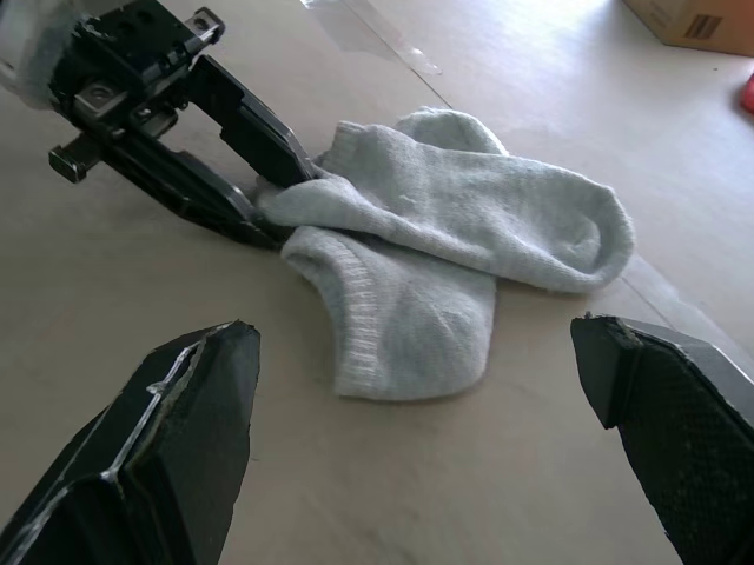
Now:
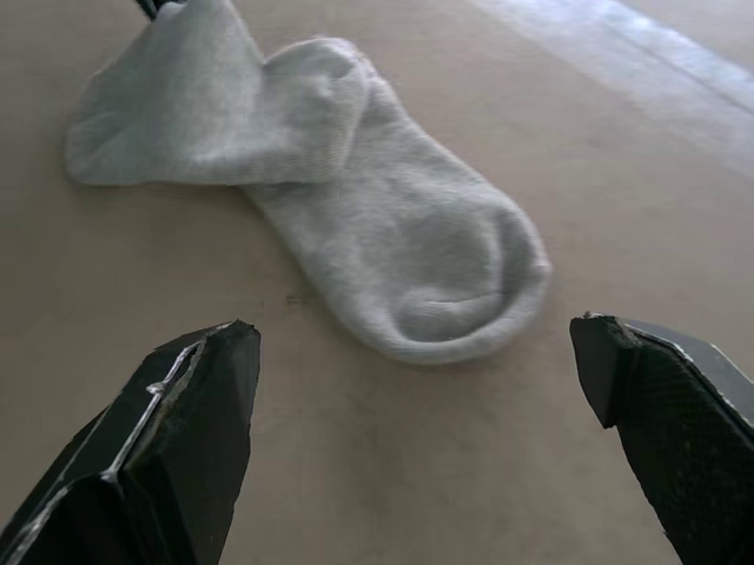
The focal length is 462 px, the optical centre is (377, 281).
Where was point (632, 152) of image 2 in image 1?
hidden
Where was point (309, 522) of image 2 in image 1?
out of view
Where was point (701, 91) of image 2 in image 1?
hidden
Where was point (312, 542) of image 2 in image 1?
out of view
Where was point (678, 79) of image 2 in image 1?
hidden
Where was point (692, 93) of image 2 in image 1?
hidden
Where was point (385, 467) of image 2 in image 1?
out of view
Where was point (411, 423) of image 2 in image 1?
out of view
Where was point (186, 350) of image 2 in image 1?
on the gripper
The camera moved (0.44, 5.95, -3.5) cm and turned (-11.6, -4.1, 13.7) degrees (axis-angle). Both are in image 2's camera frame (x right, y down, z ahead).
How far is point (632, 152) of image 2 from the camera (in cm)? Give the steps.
Same point in image 1: hidden, so can't triangulate
Depth ≈ 17.6 cm
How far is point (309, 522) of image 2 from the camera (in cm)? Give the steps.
Same point in image 1: out of view, so can't triangulate
Depth ≈ 12.3 cm
